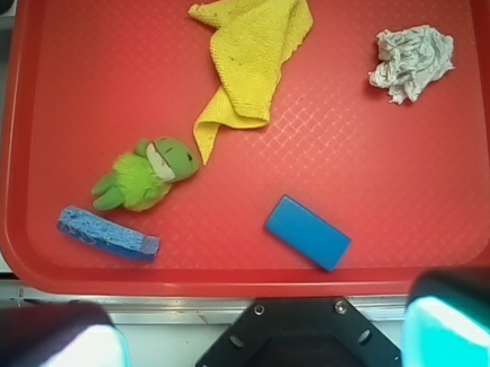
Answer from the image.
Is the pixel column number of the toy higher than that of the image's centre column?
no
Which direction of camera yaw, right or left, would bring the toy closer to the middle of the image?
left
Hit the sponge sideways toward the nearest side edge of the frame. Which way is that, left or right?
left
If a visual-servo error is the block near (307, 233)'s pixel position minus the sponge's, does the x part of that error point left or right?
right
